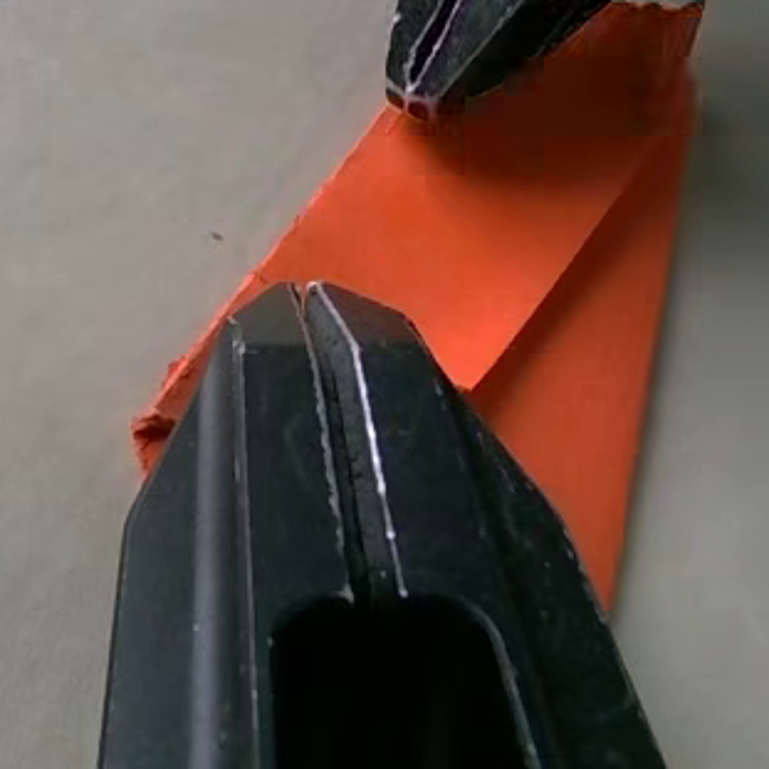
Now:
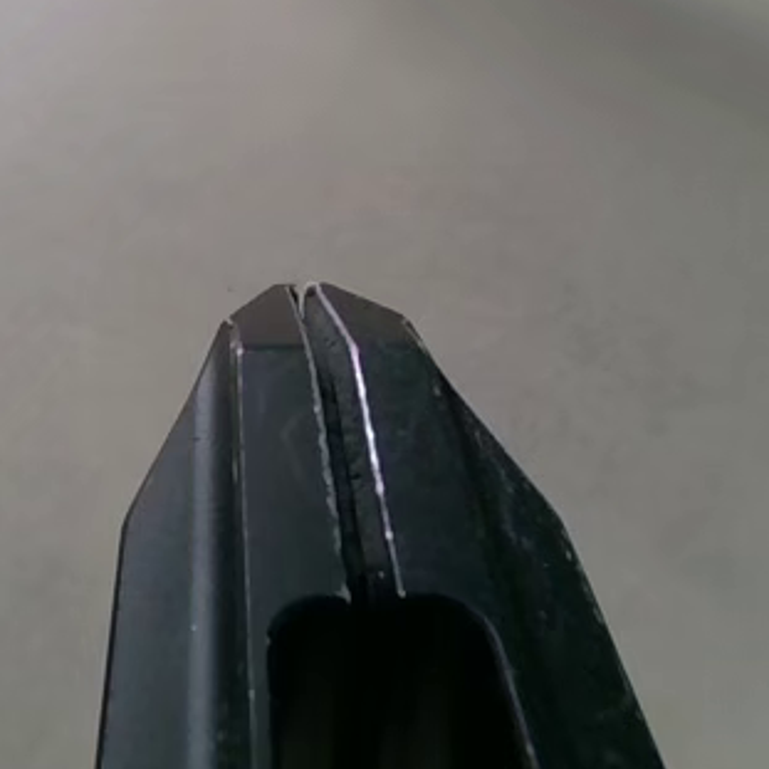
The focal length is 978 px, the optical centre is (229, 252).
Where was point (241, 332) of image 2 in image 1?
on the gripper
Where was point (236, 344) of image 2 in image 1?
on the gripper
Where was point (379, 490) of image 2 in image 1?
on the gripper
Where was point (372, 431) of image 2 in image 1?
on the gripper
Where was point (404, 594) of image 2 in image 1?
on the gripper
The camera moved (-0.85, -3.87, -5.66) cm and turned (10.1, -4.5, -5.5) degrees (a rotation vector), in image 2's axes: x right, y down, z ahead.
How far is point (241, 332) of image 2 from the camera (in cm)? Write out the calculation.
Match in image 1: it moves with the camera, so can't triangulate
Estimated depth ≈ 7.8 cm
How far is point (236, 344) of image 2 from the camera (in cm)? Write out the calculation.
Match in image 1: it moves with the camera, so can't triangulate
Estimated depth ≈ 7.6 cm
